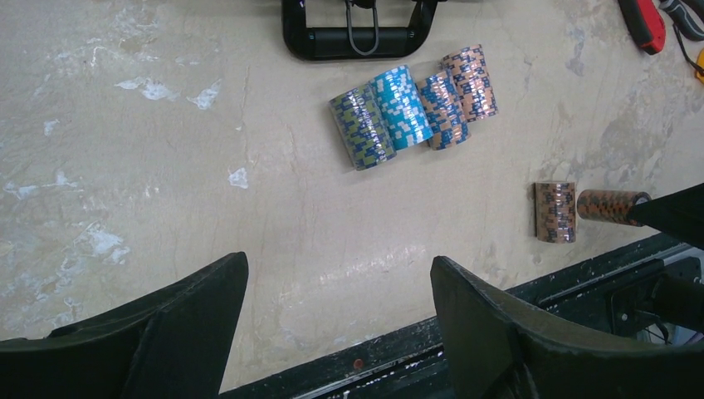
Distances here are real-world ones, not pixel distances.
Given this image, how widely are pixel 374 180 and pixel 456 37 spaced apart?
0.573ft

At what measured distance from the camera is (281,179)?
1.038 ft

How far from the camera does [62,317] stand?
0.26 metres

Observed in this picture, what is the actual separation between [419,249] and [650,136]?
1.295 ft

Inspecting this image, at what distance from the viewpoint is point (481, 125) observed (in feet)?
1.28

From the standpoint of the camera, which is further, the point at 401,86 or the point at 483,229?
the point at 483,229

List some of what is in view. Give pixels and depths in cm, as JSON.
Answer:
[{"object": "handle", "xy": [359, 37], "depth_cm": 30.7}]

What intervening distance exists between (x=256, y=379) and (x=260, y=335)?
41 millimetres

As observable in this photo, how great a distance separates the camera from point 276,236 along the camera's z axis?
31.8 centimetres

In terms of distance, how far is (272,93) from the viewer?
0.31 meters

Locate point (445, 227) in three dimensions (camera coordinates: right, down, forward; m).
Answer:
(0.094, 0.028, 0.382)

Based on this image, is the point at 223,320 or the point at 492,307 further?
the point at 223,320

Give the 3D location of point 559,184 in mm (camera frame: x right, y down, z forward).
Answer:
(223, -18, 391)

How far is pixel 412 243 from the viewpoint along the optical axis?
14.53 inches

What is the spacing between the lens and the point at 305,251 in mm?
329

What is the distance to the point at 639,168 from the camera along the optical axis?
493 mm

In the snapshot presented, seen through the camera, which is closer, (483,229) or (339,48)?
(339,48)

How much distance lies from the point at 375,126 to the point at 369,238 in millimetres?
110
